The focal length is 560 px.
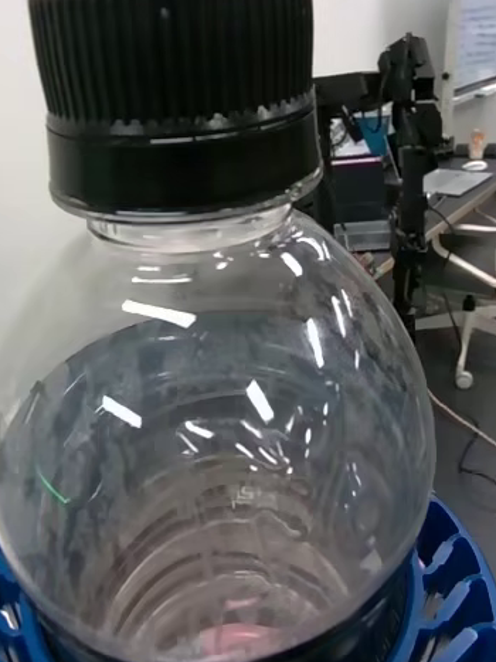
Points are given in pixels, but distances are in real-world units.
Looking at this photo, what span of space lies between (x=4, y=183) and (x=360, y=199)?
44.38 inches

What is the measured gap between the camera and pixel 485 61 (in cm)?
327.9

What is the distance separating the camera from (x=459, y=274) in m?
2.178

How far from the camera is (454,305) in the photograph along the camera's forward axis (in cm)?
251.3

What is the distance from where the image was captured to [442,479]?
183.7cm

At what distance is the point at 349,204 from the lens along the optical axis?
189.4cm

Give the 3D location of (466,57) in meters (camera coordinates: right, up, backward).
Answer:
(1.217, 1.523, -3.049)

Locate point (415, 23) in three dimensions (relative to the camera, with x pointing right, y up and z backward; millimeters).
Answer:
(920, 1686, -2977)

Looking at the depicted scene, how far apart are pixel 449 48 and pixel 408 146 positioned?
2.588m

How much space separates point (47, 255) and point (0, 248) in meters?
0.148

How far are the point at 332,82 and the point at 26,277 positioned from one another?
1.147 m

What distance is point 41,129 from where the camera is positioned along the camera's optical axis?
150.0 cm

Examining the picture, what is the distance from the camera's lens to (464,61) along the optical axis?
9.998 feet

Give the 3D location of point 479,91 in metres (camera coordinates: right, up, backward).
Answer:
(1.366, 1.417, -3.255)

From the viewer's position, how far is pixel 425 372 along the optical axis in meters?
2.377

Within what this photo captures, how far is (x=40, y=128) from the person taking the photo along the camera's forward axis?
4.917ft

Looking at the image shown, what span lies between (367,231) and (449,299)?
882 mm
